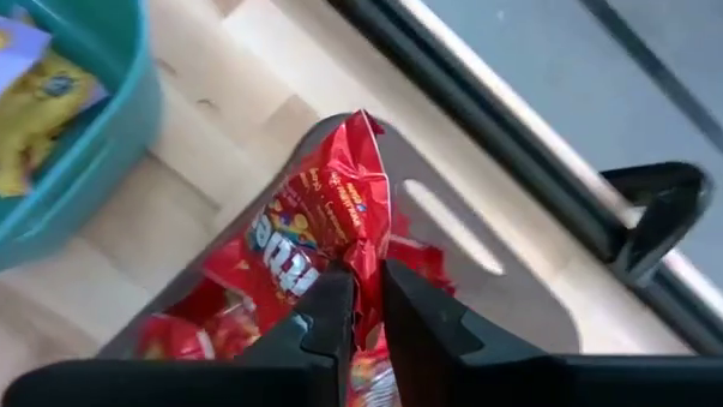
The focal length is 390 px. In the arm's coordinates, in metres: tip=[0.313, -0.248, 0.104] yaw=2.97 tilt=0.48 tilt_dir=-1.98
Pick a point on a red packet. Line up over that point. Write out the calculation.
Red packet: pixel (321, 223)
Spot straight below the gripper: (332, 268)
Offset right in the image ≈ -0.015 m
Offset up in the image ≈ 0.016 m
Image right, in the arm's axes = (cos(yaw), sin(yaw)) = (cos(2.97), sin(2.97)) = (-0.985, 0.171)
Image up, in the arm's axes = (-sin(yaw), cos(yaw)) = (-0.171, -0.985)
Move = offset right * image right + offset up * image up = -0.015 * (-0.985, 0.171) + 0.016 * (-0.171, -0.985) = (0.012, -0.018) m
New position = tip + move = (0.313, -0.248) + (0.012, -0.018) = (0.325, -0.266) m
Distance to move = sqrt(0.012^2 + (-0.018)^2) = 0.022 m
Lined up already (within 0.02 m)? 0.022 >= 0.02, so no
